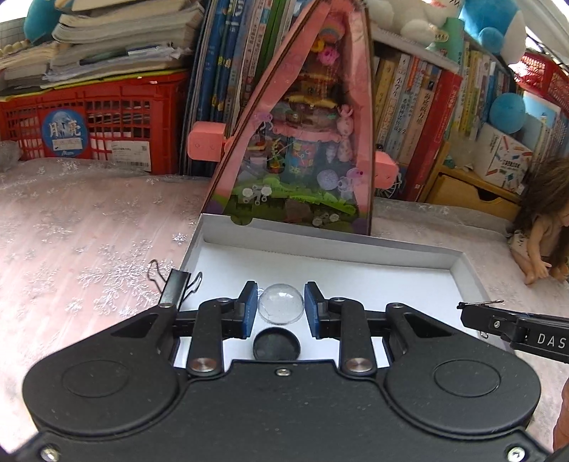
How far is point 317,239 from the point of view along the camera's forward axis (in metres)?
0.252

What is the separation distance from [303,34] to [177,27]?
0.150 meters

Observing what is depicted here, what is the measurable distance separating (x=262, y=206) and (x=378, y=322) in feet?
0.610

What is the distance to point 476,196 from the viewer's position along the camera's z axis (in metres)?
0.363

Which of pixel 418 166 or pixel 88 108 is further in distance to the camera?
pixel 418 166

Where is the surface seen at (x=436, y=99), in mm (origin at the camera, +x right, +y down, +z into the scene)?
(225, -185, 312)

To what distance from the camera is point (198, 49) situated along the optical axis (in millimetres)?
251

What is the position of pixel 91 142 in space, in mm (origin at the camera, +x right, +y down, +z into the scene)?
(-267, -114, 285)

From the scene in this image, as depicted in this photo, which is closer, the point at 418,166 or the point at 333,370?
the point at 333,370

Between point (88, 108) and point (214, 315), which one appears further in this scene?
point (88, 108)

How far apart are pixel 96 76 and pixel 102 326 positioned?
265 mm

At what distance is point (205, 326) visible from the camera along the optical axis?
0.261 ft

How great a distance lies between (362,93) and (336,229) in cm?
14.3

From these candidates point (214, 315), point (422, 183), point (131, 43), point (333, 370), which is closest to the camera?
point (333, 370)

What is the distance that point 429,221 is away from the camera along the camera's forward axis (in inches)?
13.98

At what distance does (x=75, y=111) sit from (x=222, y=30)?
8.86 inches

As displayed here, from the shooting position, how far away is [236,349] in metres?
0.172

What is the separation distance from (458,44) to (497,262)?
353 millimetres

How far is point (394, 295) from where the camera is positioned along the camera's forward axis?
24.0 cm

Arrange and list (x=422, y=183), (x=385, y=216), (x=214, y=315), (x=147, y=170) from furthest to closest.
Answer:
(x=422, y=183) → (x=385, y=216) → (x=147, y=170) → (x=214, y=315)

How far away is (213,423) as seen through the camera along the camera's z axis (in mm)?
41

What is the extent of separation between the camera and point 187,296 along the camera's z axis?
193 millimetres

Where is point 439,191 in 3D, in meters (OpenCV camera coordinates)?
(0.244, -0.053, 0.363)
